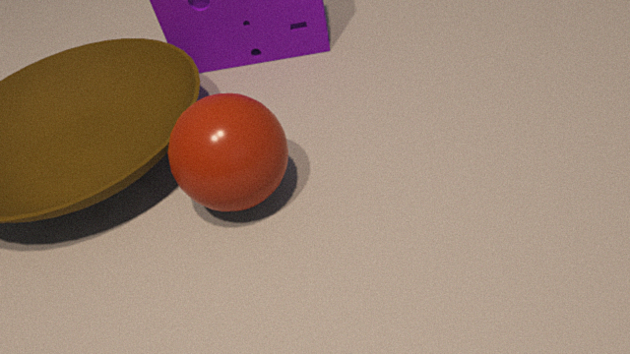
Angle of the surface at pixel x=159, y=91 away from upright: 56°
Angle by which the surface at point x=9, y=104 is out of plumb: 43°
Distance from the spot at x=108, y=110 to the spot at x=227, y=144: 18.1 cm
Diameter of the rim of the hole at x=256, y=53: 0.8 cm
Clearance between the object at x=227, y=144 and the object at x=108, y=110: 0.6 cm
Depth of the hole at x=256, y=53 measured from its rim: 1.1 cm
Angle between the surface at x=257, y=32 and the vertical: 0°
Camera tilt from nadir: 45°
